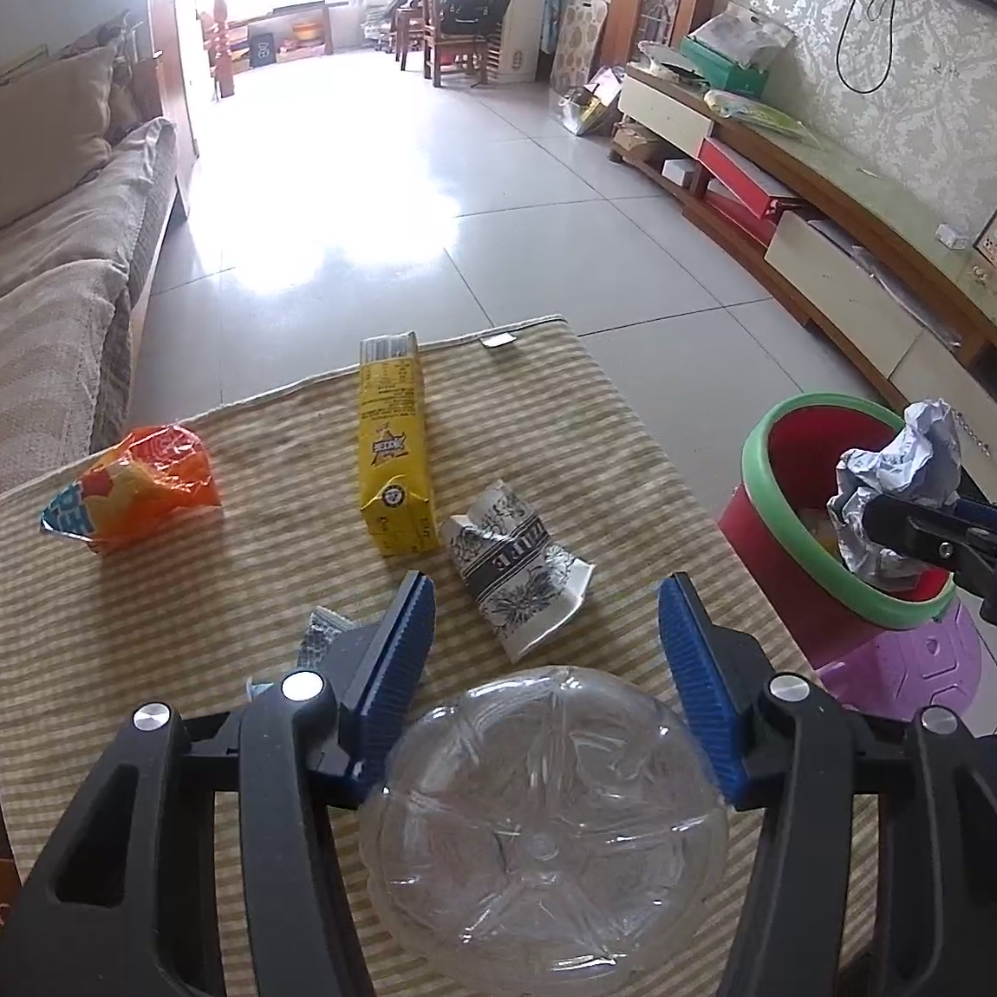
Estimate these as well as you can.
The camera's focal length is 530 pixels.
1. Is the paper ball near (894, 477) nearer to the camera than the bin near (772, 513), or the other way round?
the paper ball
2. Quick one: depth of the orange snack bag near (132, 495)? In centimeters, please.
24.9 centimeters
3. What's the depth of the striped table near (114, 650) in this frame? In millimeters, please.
232 millimeters
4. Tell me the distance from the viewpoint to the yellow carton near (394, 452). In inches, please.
11.1 inches
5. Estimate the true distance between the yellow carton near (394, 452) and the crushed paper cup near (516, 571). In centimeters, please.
9.2 centimeters
